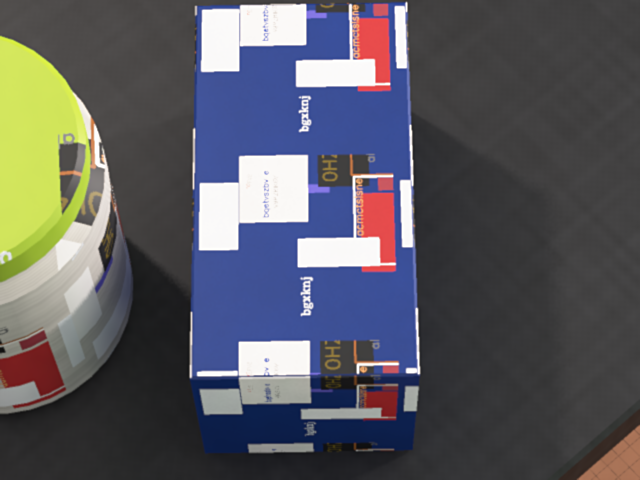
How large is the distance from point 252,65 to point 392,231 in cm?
7.2

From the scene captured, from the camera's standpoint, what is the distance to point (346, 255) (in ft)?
2.025

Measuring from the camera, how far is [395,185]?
0.626 metres

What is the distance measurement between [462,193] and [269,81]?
9.6 centimetres

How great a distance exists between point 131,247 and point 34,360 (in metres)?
0.077

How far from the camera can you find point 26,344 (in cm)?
62.0

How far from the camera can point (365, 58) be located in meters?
0.645

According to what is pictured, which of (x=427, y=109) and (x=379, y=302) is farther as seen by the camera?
(x=427, y=109)

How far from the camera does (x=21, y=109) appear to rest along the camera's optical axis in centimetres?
59.1

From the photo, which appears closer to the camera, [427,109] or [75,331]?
[75,331]

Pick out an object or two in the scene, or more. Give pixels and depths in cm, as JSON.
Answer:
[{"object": "box", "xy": [303, 229], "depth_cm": 62.1}]

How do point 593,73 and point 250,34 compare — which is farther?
point 593,73

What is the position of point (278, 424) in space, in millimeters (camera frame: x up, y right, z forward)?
(-58, -13, 640)

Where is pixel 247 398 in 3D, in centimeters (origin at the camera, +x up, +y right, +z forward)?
(-4.8, -2.2, 61.8)

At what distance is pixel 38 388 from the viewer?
65.4 centimetres

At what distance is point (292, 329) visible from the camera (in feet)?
1.993

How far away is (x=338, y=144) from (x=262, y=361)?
0.246 feet

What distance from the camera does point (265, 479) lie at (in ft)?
2.175
